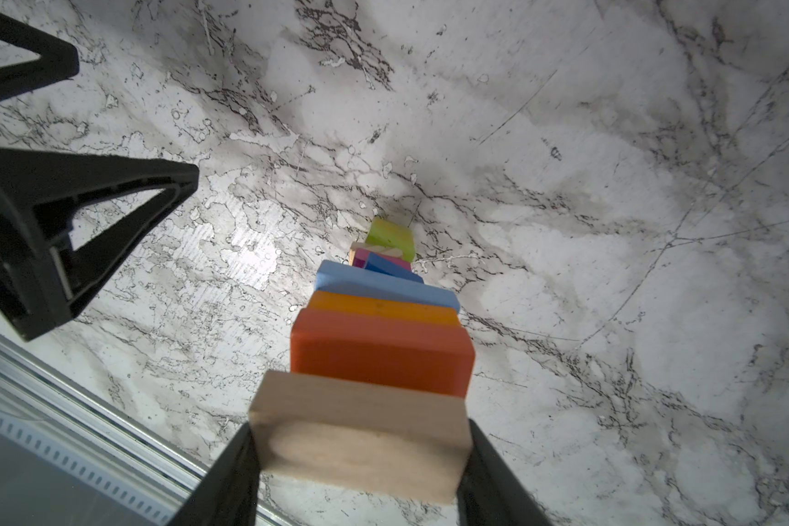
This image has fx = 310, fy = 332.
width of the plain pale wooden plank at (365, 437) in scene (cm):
2.8
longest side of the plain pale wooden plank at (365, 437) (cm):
5.8
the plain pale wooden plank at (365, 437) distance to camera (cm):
8.0
